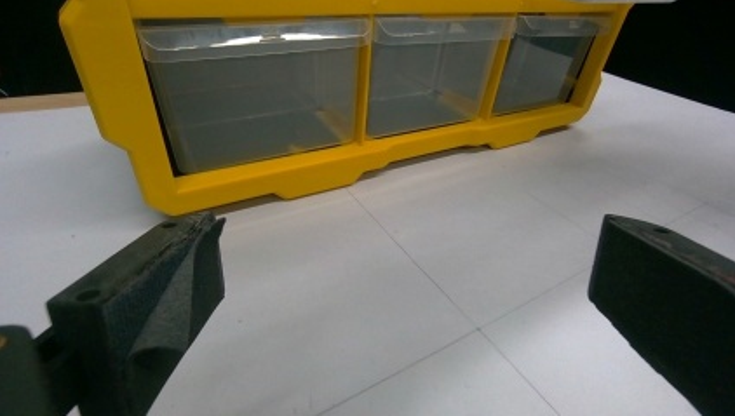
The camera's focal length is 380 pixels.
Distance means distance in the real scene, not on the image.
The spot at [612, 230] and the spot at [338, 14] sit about one hundred seventy-three millimetres from each other.
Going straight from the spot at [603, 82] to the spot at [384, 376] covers five hundred fifty-five millimetres.
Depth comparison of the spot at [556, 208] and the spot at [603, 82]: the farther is the spot at [603, 82].
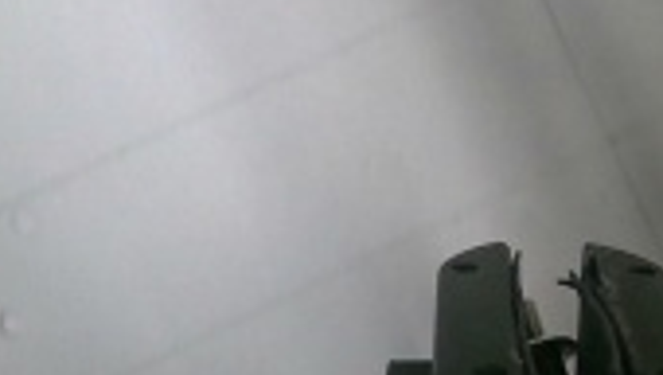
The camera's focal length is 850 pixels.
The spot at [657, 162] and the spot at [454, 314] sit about sixty millimetres from each other.
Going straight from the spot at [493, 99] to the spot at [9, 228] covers seventy-five millimetres.
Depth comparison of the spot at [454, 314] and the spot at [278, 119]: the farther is the spot at [278, 119].
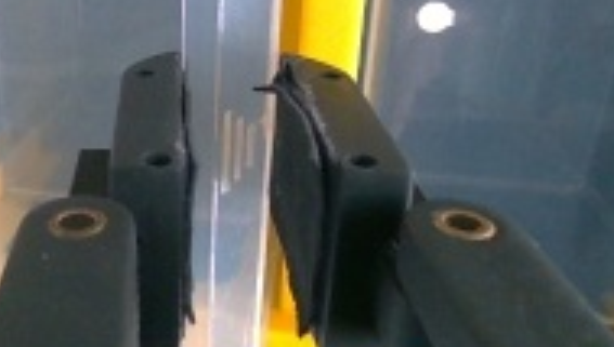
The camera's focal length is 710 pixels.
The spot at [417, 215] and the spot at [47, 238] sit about thirty-nine millimetres from each other.
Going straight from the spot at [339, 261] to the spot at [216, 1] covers thirty-five millimetres.
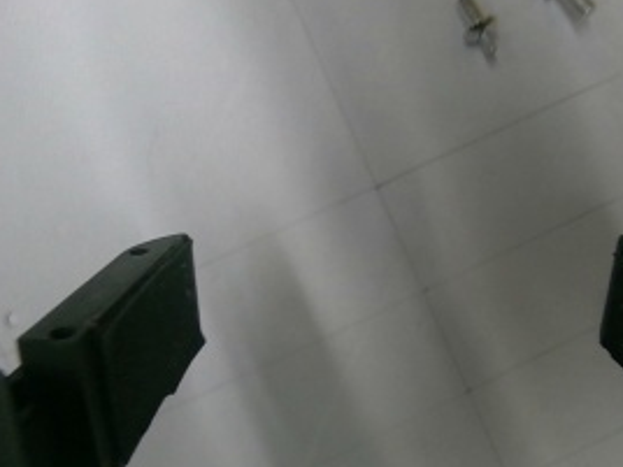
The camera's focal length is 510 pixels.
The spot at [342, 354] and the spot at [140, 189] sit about sixty-seven millimetres from each other.
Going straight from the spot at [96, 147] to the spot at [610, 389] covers one hundred fifty-two millimetres.
